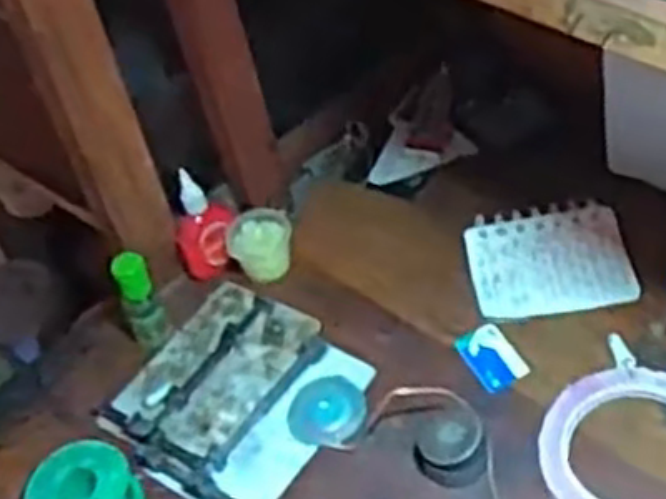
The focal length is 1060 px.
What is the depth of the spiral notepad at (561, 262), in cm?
68.9
